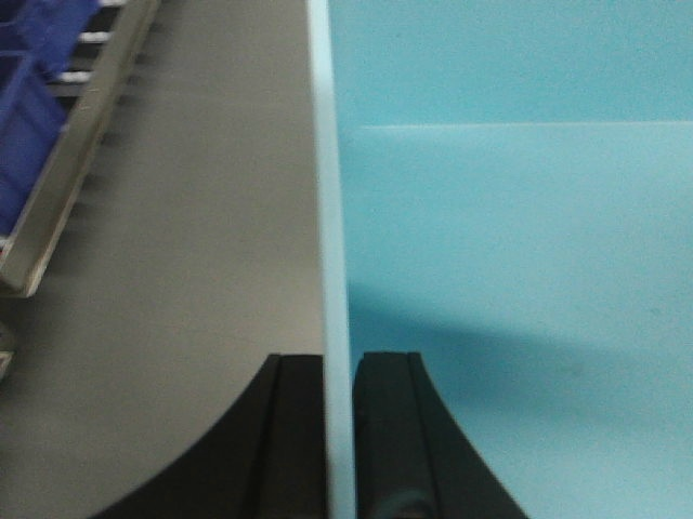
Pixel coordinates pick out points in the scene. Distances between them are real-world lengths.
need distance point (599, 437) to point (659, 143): Straight line: 5 inches.
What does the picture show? A robot gripper's dark fingers are at the edge of a light blue, empty-looking bin, with a grey floor and part of a roller conveyor holding dark blue bins to the left.
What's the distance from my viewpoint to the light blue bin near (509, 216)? I'd say 8 inches.
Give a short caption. Dark gripper fingers straddling the wall of a light blue bin.
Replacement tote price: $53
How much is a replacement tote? A replacement tote costs $53.
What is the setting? It looks like an industrial or warehouse-style space with a plain grey floor.
